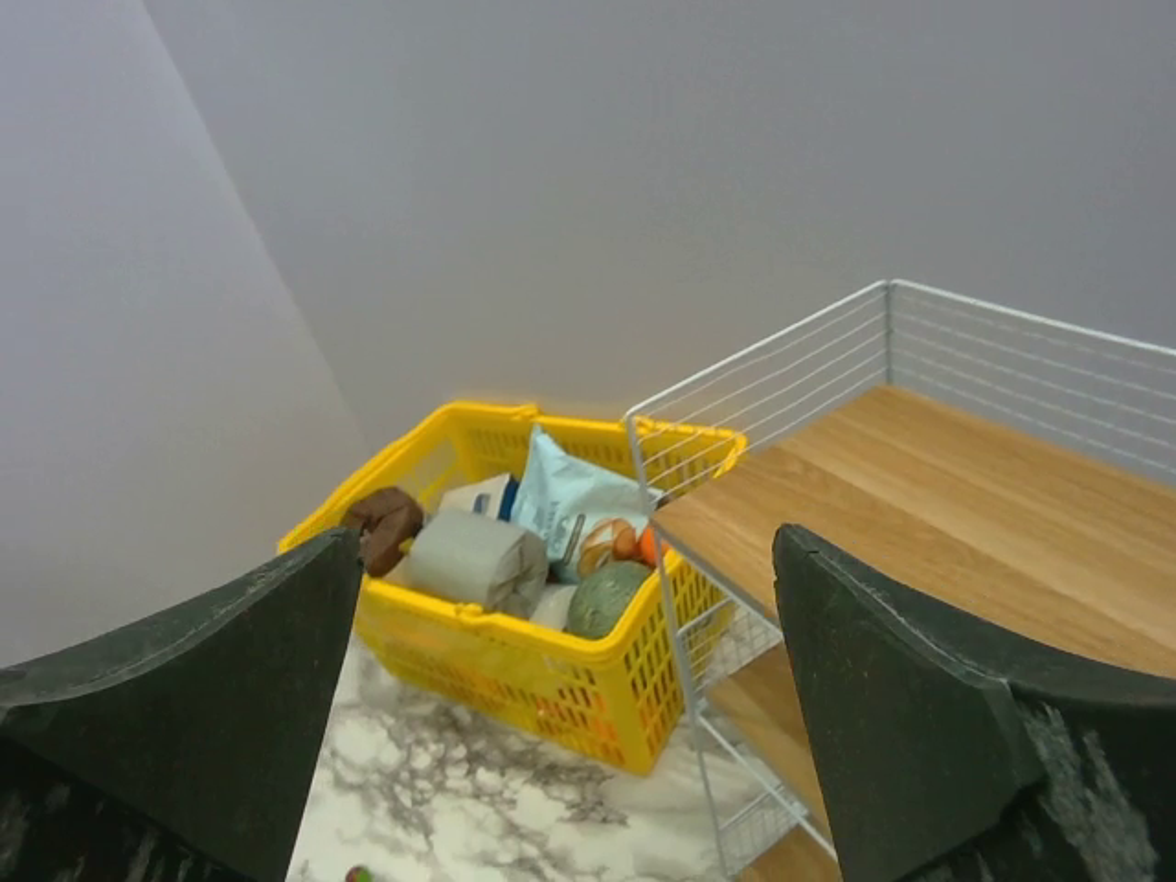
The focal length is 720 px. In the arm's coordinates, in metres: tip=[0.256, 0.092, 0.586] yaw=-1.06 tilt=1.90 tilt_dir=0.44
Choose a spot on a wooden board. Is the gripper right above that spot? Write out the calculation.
Wooden board: pixel (1042, 541)
Going straight down, the gripper lands: below the picture
Offset right in the picture ≈ 0.185 m
Offset up in the picture ≈ 0.142 m
Picture right, in the arm's axes = (cos(yaw), sin(yaw)) = (cos(-1.06), sin(-1.06)) = (0.489, -0.872)
Picture up, in the arm's axes = (-sin(yaw), cos(yaw)) = (0.872, 0.489)
Move = offset right × picture right + offset up × picture up = 0.185 × (0.489, -0.872) + 0.142 × (0.872, 0.489) = (0.214, -0.092) m
Goal = tip + move = (0.256, 0.092) + (0.214, -0.092) = (0.470, 0.000) m
Distance to move = √(0.214² + (-0.092)²) = 0.233 m
Lined up (within 0.02 m)? 0.233 ≥ 0.02, so no
